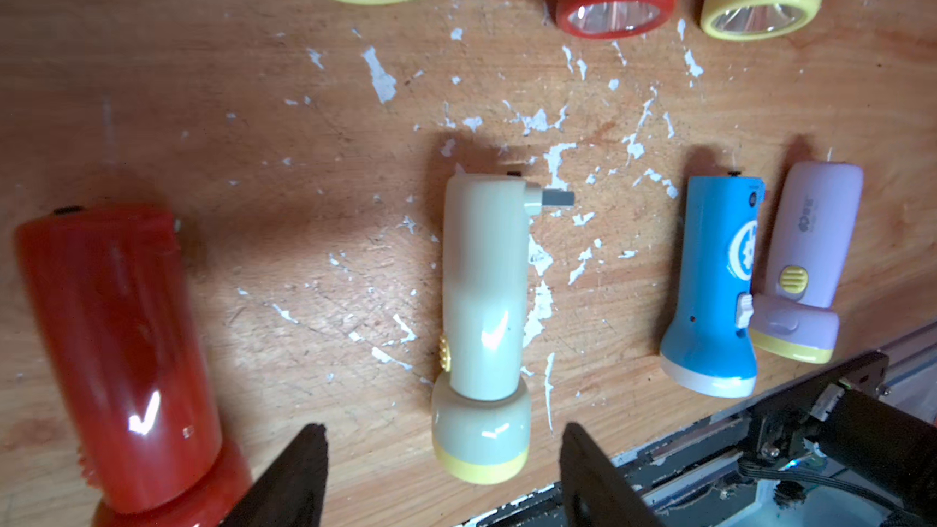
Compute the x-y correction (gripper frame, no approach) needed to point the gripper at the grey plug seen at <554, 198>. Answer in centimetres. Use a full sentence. The in-plane displacement from the gripper axis to the grey plug seen at <554, 198> amounts to 5 centimetres right and 3 centimetres up.
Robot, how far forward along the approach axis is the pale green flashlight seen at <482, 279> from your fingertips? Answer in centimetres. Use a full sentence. Looking down the gripper's axis, the fingertips are behind the pale green flashlight seen at <482, 279> by 6 centimetres.
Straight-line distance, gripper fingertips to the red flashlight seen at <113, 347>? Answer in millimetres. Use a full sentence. The Euclidean distance from the gripper fingertips to the red flashlight seen at <113, 347> is 99 millimetres.
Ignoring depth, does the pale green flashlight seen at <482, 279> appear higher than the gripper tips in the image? Yep.
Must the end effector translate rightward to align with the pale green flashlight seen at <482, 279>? Yep
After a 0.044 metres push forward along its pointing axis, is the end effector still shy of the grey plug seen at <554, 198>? Yep
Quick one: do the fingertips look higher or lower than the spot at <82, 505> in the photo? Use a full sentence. In the photo, the fingertips appear higher than the spot at <82, 505>.
